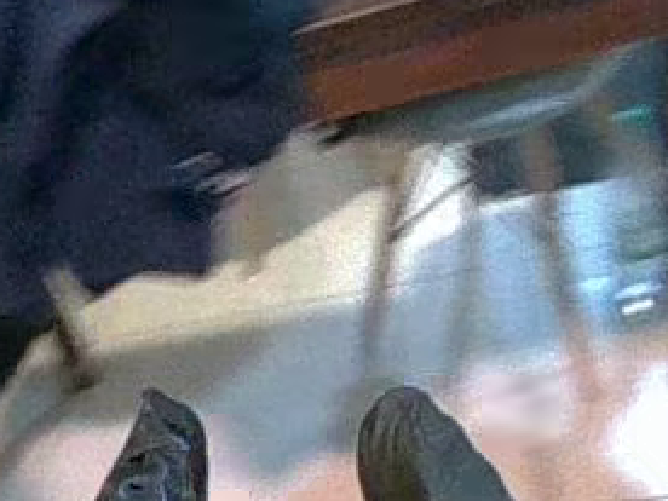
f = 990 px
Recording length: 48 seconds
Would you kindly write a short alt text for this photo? A blurry view past two dark gripper fingers shows dark navy fabric, thin legs or posts, and a reddish-brown edge above a pale surface.
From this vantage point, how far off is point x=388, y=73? 62.2 centimeters
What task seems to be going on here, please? Possibly handling dark fabric
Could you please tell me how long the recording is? The recording is 48 seconds long.
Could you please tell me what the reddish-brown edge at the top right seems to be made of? It seems to be made of wood.
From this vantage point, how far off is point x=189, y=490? 8.8 centimeters
